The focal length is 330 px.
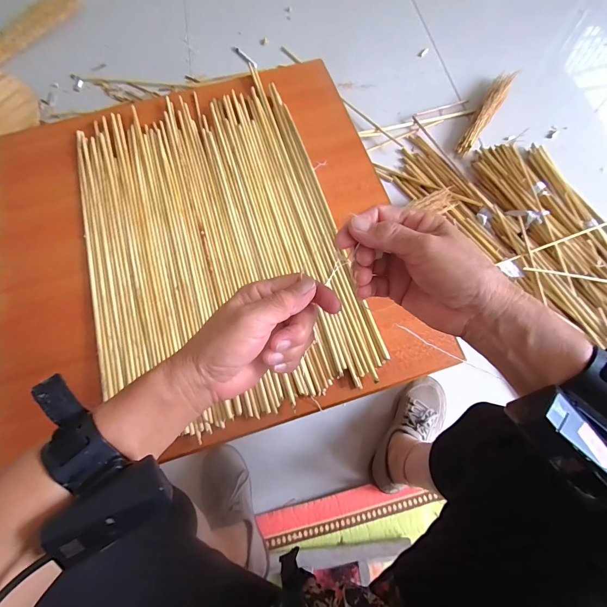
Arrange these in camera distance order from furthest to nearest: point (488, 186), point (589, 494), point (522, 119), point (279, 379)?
point (522, 119), point (488, 186), point (279, 379), point (589, 494)

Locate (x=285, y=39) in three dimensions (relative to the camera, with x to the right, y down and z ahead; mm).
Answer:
(-61, -885, 1098)

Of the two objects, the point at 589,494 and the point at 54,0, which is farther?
the point at 54,0

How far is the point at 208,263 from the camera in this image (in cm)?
56.0

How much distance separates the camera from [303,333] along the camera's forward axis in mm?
269

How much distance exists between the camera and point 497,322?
0.226 metres

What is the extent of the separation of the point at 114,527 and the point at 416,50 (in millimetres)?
1390

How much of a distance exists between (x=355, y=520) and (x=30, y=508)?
0.579m

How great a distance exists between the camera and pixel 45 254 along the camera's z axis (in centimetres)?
58.5

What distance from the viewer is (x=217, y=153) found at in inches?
25.04

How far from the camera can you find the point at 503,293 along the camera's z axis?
22.1 centimetres

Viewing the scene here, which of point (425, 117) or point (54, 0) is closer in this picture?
point (425, 117)

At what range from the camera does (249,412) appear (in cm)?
47.5

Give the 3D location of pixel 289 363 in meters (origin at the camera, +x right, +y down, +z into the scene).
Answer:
(-0.013, 0.052, 0.285)

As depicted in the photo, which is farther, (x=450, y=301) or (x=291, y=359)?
(x=291, y=359)

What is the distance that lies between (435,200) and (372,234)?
26.31 inches

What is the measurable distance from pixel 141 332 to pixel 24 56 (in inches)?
47.91

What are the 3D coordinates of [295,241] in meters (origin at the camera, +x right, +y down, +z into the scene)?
(-0.014, -0.108, 0.566)

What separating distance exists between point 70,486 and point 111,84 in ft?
4.157

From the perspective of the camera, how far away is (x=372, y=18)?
116.0 cm

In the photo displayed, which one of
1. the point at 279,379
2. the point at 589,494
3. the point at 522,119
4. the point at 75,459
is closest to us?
the point at 589,494

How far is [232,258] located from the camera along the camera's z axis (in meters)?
0.561

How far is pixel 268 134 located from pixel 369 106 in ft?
1.639
